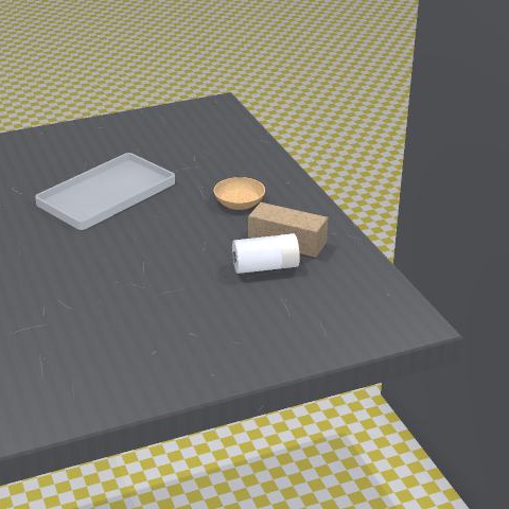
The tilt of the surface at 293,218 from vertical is 90°.
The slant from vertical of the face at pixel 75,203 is 90°.
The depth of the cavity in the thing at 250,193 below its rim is 1 cm.
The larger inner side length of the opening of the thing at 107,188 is 14 cm.
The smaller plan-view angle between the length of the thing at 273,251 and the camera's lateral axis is 12°.
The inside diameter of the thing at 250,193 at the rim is 5 cm.
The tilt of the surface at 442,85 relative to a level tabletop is 90°.
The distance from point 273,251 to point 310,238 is 5 cm.
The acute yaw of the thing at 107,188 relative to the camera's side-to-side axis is 48°.
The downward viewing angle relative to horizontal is 34°.
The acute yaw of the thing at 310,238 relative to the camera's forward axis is 66°.
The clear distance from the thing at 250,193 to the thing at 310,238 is 3 cm.
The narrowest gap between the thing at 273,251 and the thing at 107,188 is 16 cm.
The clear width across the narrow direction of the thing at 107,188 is 8 cm.
